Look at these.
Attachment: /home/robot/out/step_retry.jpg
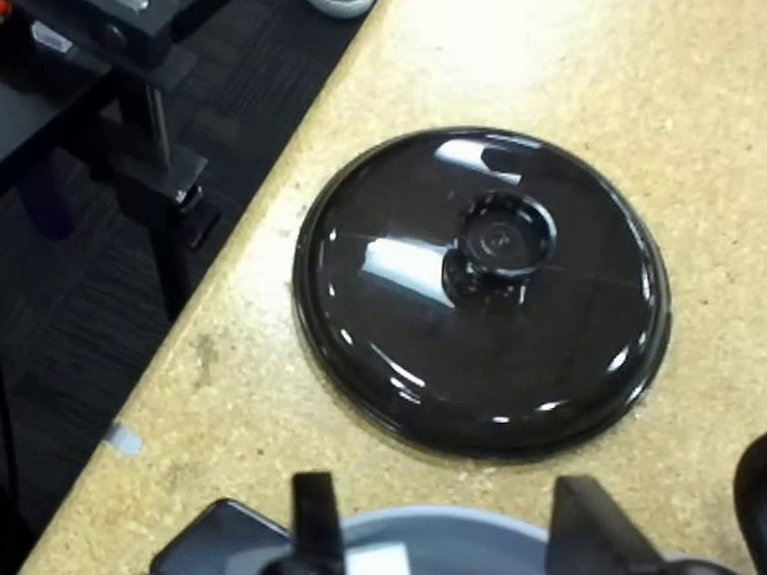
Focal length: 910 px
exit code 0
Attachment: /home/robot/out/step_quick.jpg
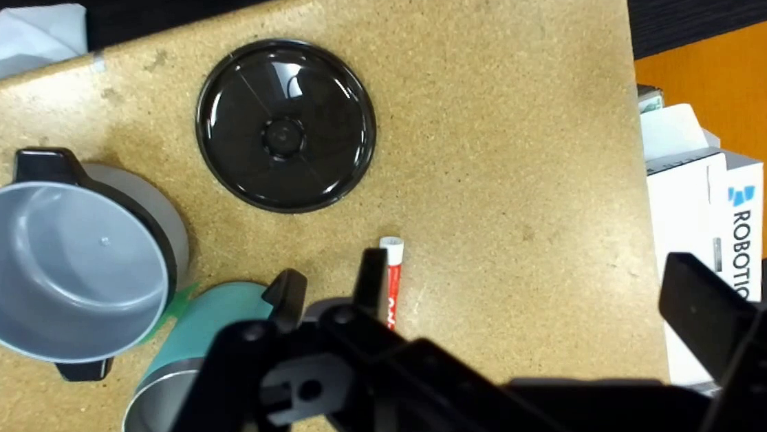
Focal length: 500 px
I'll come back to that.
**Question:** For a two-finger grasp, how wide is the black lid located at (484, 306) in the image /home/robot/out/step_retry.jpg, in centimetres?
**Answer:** I'd say 12.2 cm.

